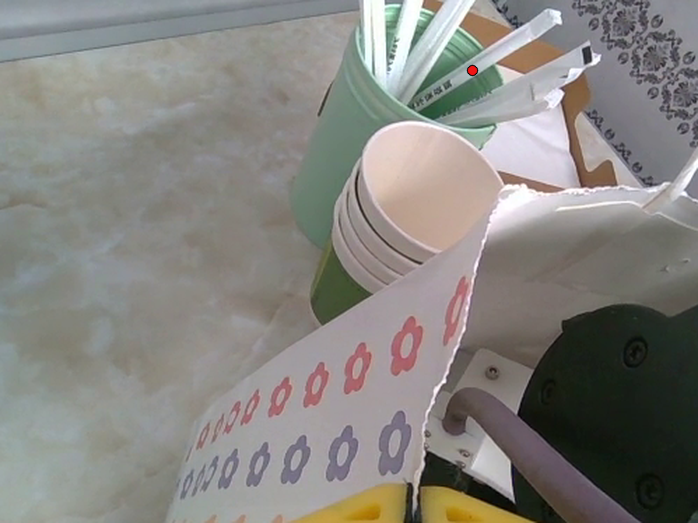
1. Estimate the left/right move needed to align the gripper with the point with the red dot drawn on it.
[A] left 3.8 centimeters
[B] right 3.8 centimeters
B
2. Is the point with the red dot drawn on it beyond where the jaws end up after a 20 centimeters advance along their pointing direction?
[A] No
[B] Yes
B
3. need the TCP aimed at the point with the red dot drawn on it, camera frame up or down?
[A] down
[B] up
B
